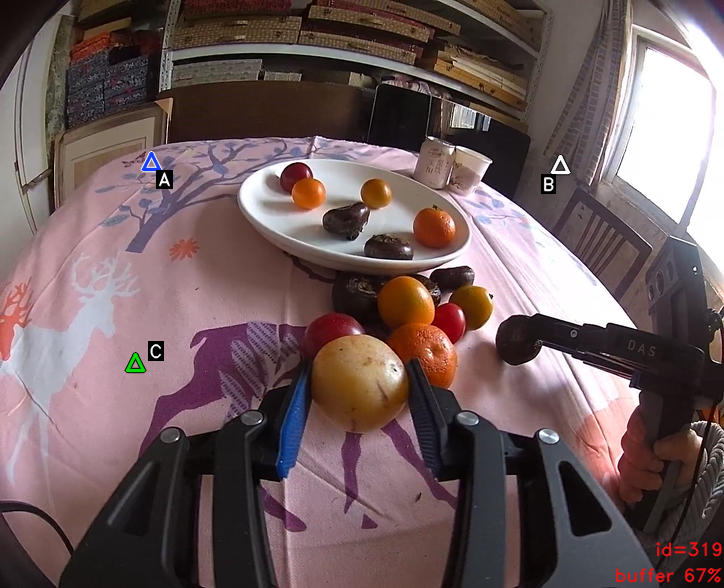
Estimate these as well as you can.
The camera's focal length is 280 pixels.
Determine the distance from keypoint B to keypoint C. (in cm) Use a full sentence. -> Measured point to point, keypoint B and keypoint C are 172 centimeters apart.
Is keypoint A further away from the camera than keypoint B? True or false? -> False.
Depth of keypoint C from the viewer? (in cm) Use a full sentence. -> The camera's distance to keypoint C comes out to 14 centimeters.
